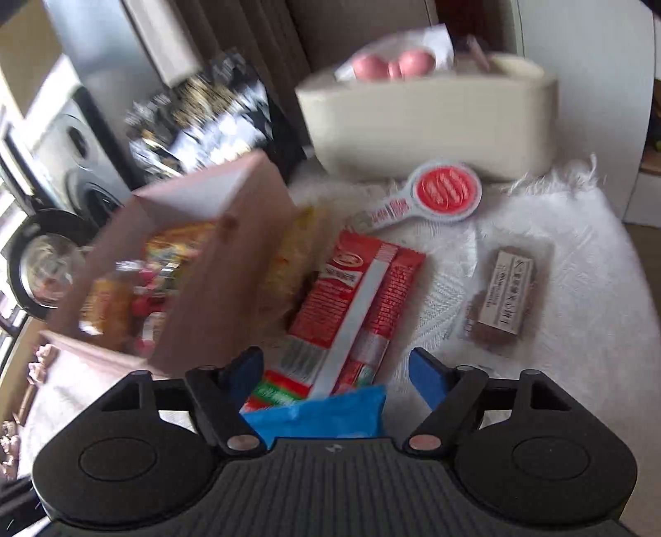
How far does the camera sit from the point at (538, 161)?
20.6 cm or so.
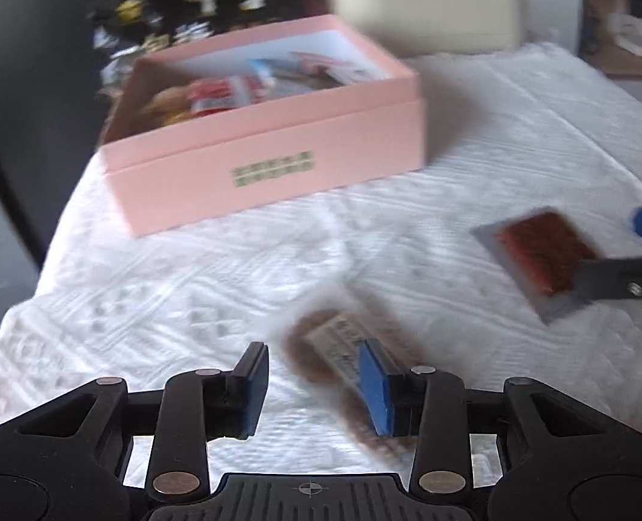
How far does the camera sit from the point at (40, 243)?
79.0 cm or so.
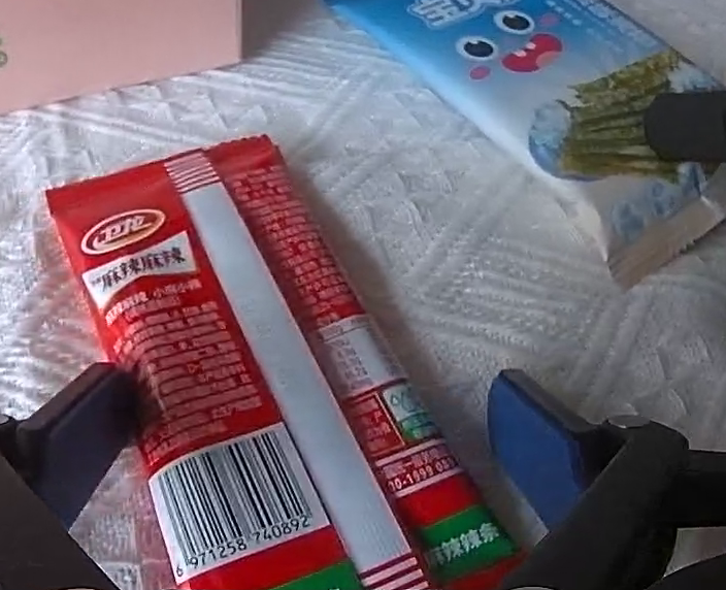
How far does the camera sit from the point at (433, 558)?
13.6 cm or so.
